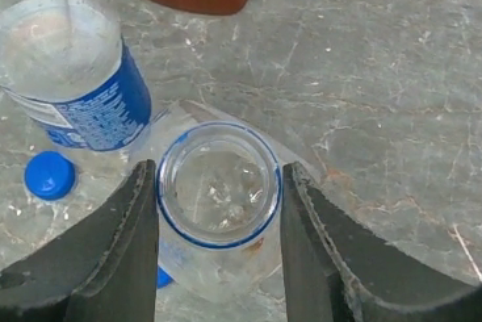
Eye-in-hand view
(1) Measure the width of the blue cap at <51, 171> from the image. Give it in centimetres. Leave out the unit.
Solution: 3.2
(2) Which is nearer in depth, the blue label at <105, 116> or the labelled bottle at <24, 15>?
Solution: labelled bottle
